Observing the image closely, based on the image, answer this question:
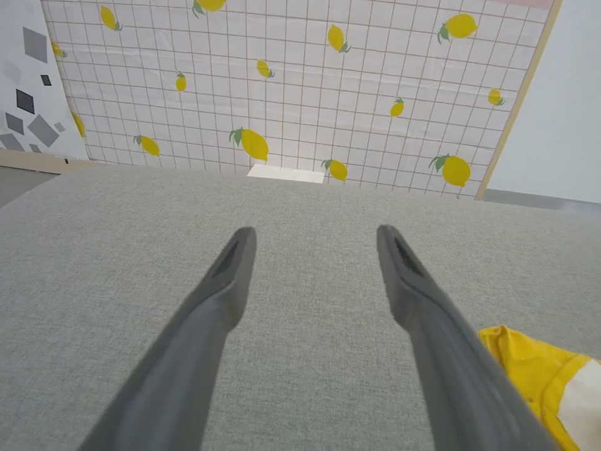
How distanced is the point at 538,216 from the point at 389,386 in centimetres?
33.0

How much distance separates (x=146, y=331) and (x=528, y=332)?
26.7 centimetres

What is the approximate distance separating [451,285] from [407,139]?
2.180 ft

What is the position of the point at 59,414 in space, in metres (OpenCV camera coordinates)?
(-0.129, 0.101, 0.161)

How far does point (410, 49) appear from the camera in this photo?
2.299ft

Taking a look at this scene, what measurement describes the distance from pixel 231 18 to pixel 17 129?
0.859 m

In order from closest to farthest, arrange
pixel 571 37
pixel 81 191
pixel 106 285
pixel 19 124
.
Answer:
1. pixel 106 285
2. pixel 81 191
3. pixel 571 37
4. pixel 19 124

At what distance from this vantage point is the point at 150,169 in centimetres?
42.3

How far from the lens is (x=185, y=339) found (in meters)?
0.065

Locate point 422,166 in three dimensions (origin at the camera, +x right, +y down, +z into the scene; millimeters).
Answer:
(351, -170, 863)

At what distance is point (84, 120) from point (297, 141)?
2.223 ft

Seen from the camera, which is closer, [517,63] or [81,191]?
[81,191]

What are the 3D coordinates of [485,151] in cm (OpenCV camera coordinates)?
(50.6, -20.2, 81.3)

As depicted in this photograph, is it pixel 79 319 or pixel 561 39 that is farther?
pixel 561 39

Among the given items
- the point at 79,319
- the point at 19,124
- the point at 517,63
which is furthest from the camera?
the point at 19,124

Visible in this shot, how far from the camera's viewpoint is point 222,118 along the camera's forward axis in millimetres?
866

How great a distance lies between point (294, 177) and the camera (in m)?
0.884

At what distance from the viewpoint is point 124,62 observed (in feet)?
2.657

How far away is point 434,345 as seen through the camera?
0.222 ft

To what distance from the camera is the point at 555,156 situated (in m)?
0.951

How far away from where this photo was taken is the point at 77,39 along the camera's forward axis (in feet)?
2.587

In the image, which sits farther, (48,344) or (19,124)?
(19,124)

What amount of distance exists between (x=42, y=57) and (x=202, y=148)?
19.93 inches
